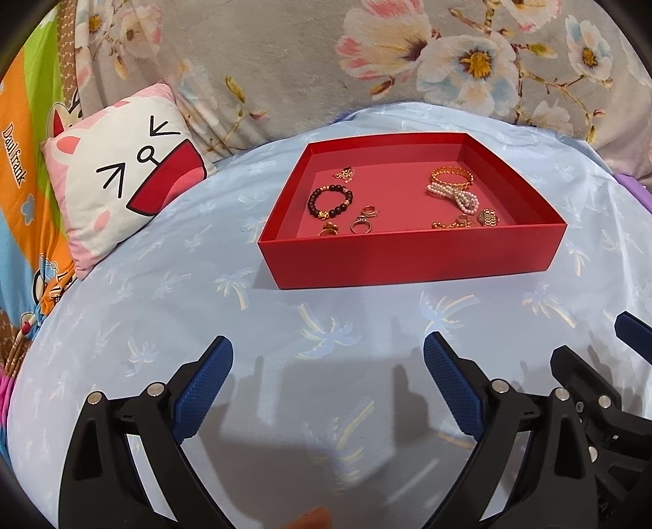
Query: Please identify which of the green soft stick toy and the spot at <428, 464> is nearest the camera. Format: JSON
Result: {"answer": null}
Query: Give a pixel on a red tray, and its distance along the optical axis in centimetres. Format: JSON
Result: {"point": [412, 256], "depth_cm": 16.1}
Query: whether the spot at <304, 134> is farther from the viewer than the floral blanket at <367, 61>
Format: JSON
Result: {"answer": true}
